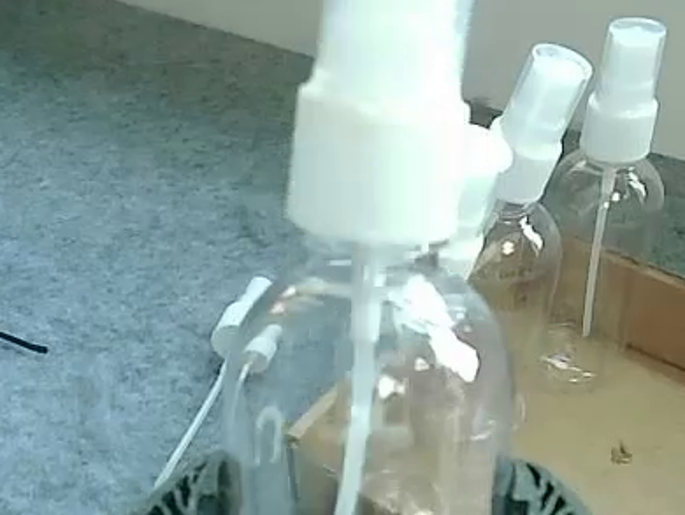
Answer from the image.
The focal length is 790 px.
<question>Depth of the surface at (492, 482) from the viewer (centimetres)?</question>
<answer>11.0 centimetres</answer>
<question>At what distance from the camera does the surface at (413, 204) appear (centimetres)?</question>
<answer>9.9 centimetres</answer>
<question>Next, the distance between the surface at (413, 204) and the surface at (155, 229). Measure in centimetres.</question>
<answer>33.1 centimetres</answer>
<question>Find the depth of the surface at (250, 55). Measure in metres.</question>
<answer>0.581 metres</answer>
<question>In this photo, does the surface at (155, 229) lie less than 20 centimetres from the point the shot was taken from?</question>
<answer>nope</answer>
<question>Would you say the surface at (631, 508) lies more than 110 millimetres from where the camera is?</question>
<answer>yep</answer>
